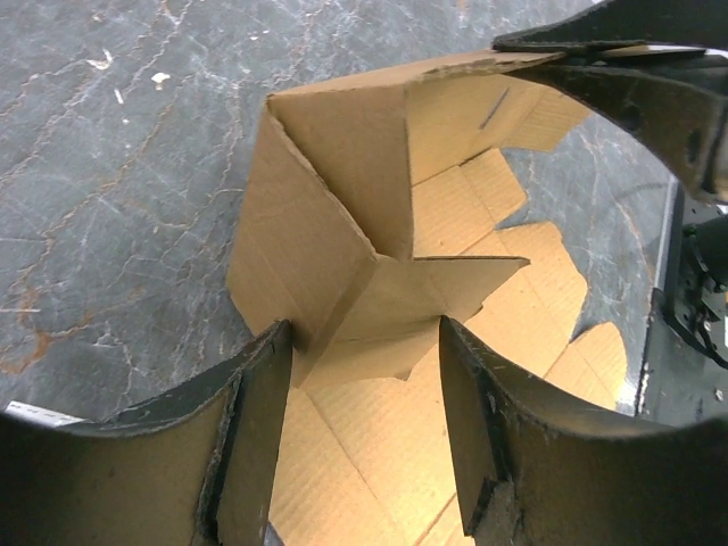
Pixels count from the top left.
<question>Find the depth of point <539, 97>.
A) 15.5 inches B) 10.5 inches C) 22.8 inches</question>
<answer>B</answer>
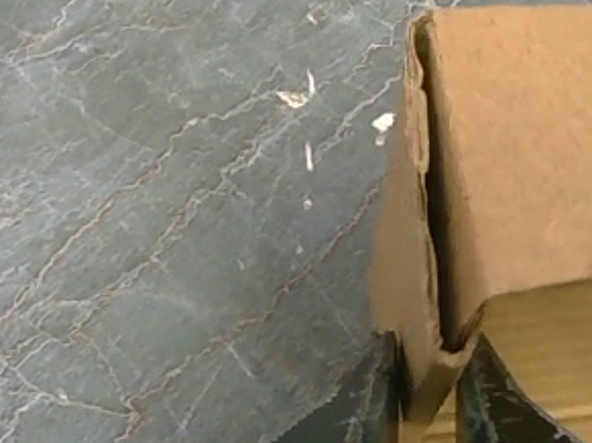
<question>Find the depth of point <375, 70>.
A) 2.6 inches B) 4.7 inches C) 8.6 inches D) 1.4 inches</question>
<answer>C</answer>
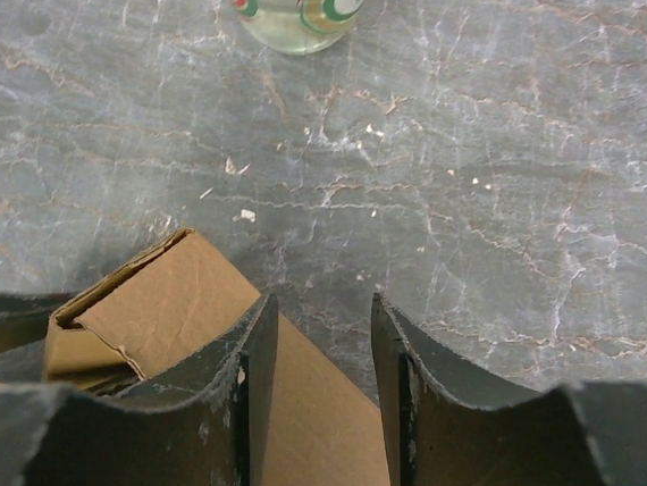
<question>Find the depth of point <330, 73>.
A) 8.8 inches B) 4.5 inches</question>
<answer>A</answer>
